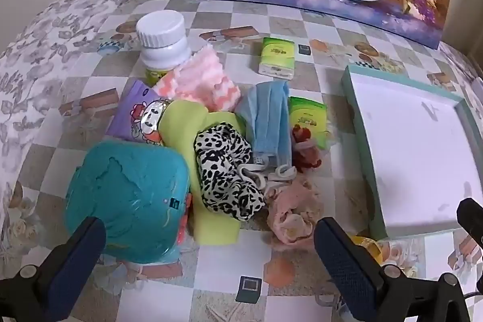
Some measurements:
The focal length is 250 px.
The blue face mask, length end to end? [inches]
close to 3.3 in
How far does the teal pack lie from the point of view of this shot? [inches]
6.1 in from the camera.
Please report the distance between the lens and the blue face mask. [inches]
9.2 in from the camera.
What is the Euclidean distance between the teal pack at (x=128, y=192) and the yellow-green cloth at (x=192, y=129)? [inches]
Somewhere around 3.8 in.
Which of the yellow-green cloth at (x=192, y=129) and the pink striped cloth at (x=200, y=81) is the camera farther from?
The pink striped cloth sits farther back.
